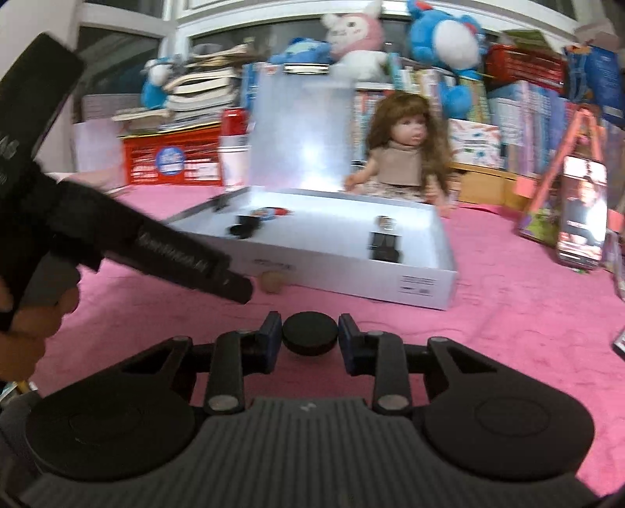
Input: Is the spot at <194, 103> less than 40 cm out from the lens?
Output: No
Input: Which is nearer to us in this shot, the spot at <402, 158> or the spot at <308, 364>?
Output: The spot at <308, 364>
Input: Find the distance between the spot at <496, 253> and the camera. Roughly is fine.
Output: 34 cm
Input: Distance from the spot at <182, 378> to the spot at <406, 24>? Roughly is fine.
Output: 94 cm
